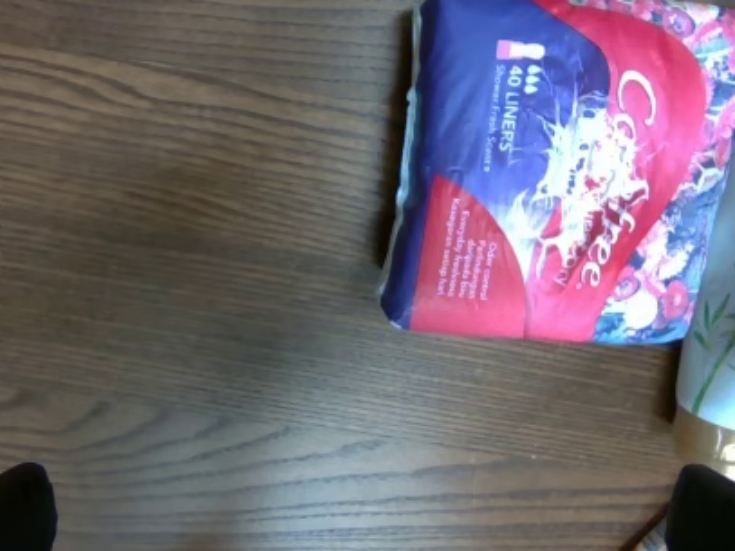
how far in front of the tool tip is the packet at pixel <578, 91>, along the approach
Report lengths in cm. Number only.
14.8
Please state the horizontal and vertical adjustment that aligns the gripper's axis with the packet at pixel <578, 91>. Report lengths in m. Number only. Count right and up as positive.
(0.082, 0.044)
